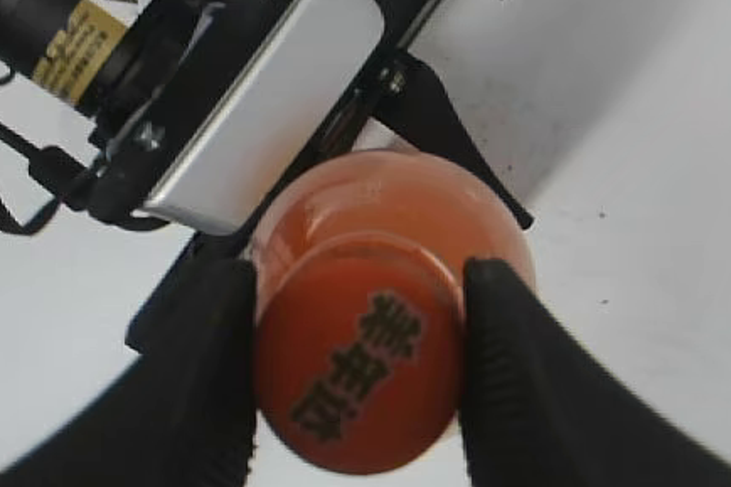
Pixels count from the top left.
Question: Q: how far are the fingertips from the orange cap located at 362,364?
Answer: 1.7 cm

